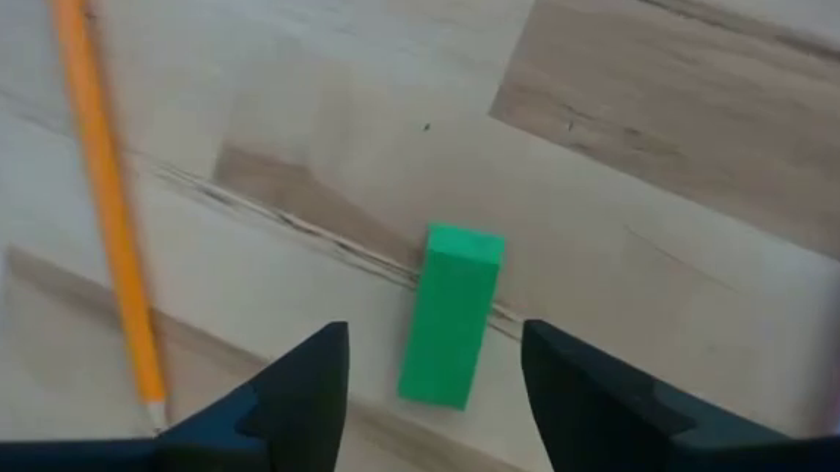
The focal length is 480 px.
Prompt: Compared with the orange pencil located at 109,200, which side edge of the frame is the short green crayon located at 449,334 closer to, left or right?
Response: right

Prompt: Reading the scene right to left like a line of text, which comes first, the short green crayon located at 449,334 or the orange pencil located at 109,200?
Response: the short green crayon

